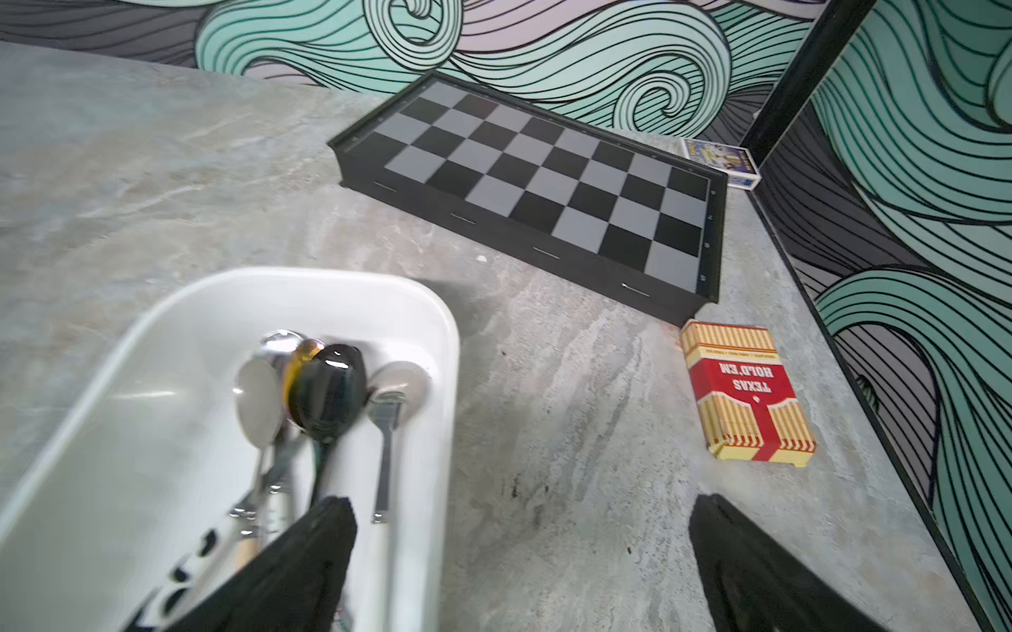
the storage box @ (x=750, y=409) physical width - 2.8 in.
